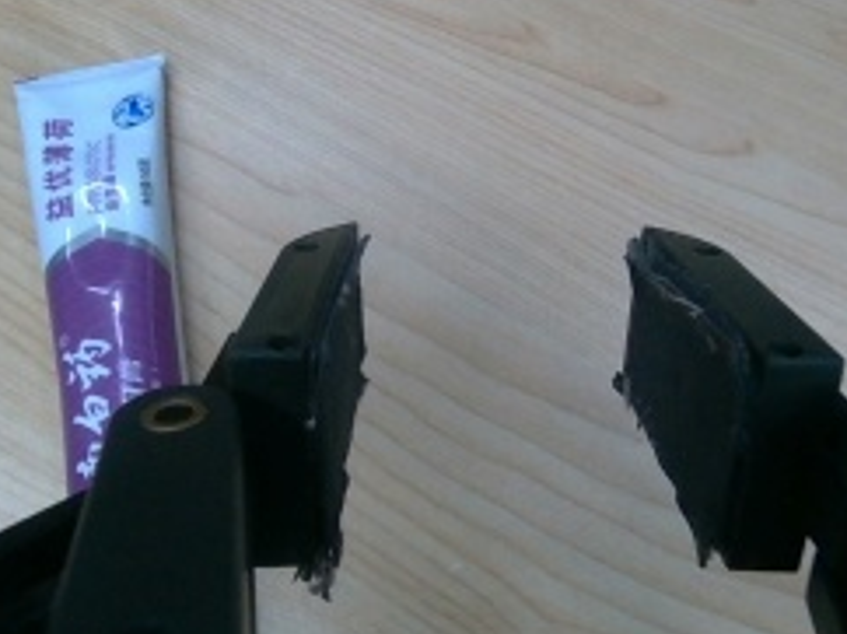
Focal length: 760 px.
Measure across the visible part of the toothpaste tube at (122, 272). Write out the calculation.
Physical span ≈ 3.2 cm
Edge pixels: (48, 283), (172, 266)
Span in pixels = √((172 - 48)² + (283 - 266)²) = 125 px
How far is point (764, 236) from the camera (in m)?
0.242
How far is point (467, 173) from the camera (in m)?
0.242
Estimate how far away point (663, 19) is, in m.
0.270
